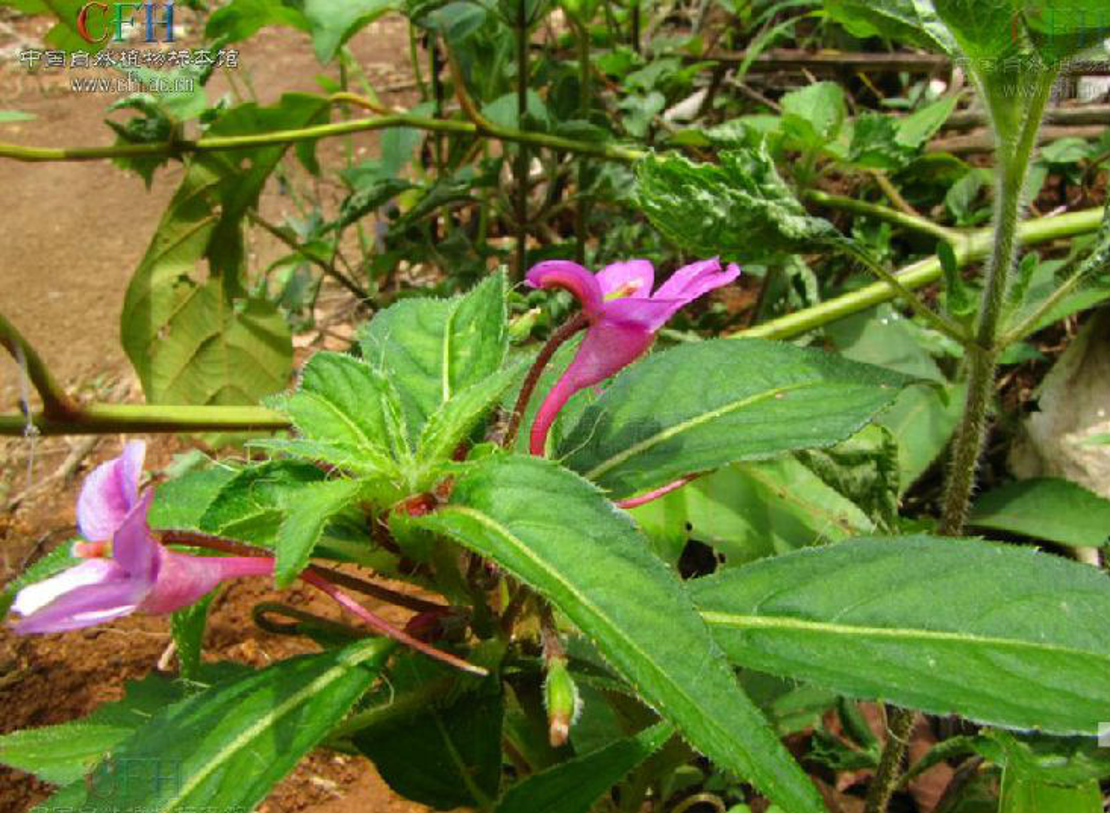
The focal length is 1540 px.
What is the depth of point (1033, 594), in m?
0.305
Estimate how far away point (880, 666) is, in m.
0.298
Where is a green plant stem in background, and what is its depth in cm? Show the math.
Location: (991, 300)
Edge pixels: (954, 532), (1036, 77)
Size in the image = √((1036 - 954)² + (532 - 77)²) = 462 px
True size ≈ 10.8 cm
Depth = focal length × true size / size in the image = 1540 × 10.8 / 462 = 36.0 cm
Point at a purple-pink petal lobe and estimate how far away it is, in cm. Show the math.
Location: (111, 492)
Edge pixels: (85, 538), (140, 441)
Size in the image = √((140 - 85)² + (538 - 441)²) = 112 px
True size ≈ 2.0 cm
Depth = focal length × true size / size in the image = 1540 × 2.0 / 112 = 27.5 cm
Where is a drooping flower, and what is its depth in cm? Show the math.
Location: (124, 565)
Edge pixels: (12, 604), (270, 559)
Size in the image = √((270 - 12)² + (604 - 559)²) = 262 px
True size ≈ 4.6 cm
Depth = focal length × true size / size in the image = 1540 × 4.6 / 262 = 27.0 cm
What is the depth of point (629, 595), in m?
0.265
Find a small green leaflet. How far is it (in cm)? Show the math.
Location: (720, 412)
Edge pixels: (559, 445), (904, 376)
Size in the image = √((904 - 559)² + (445 - 376)²) = 352 px
True size ≈ 7.9 cm
Depth = focal length × true size / size in the image = 1540 × 7.9 / 352 = 34.6 cm
